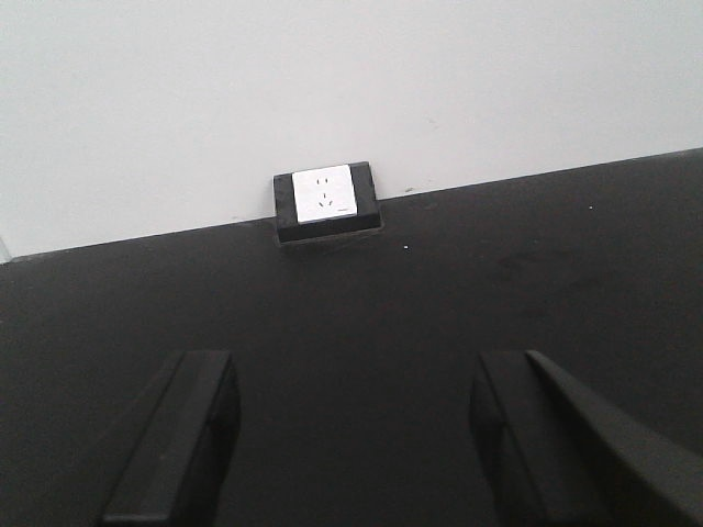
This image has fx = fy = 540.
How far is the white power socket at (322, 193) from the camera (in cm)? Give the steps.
Real size ≈ 8.3 cm
Edges: (295, 198), (352, 188)
Size in the image = √((352 − 295)² + (198 − 188)²) = 58 px
Distance from the camera = focal length × real size / size in the image = 540 × 8.3 / 58 = 77.3 cm
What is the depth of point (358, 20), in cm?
71.1
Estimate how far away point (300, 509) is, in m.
0.414
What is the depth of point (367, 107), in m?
0.770
